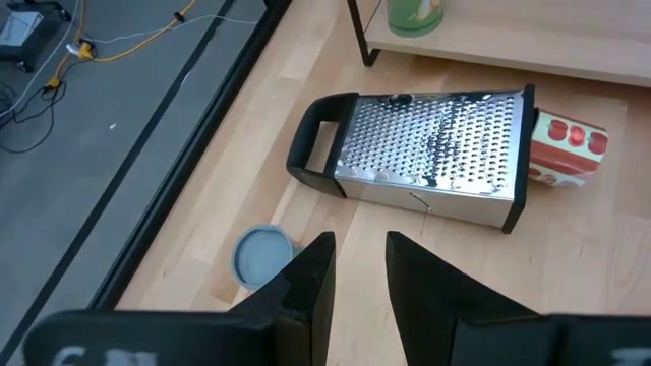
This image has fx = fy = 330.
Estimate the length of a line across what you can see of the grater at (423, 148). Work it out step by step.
True size ≈ 23.9 cm
Endpoints: (296, 134), (528, 160)
Size in the image = sqrt((528 - 296)^2 + (160 - 134)^2) = 233 px
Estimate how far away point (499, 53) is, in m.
0.36
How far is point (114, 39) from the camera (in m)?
2.25
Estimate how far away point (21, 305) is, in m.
1.49
